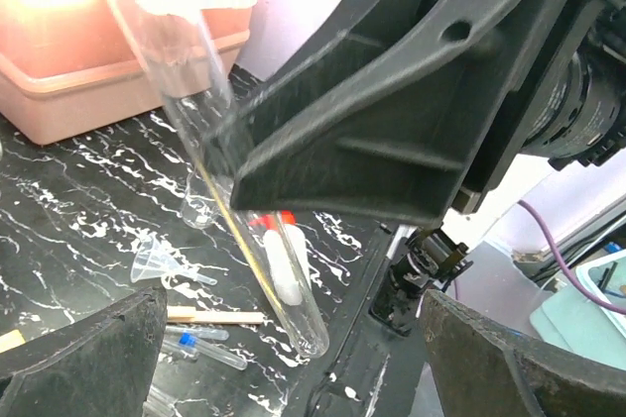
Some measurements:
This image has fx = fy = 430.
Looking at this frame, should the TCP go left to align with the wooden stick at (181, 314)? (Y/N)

Y.

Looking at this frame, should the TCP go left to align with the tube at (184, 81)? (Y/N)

Y.

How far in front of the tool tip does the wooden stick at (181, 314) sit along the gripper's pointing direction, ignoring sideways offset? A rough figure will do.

18cm.

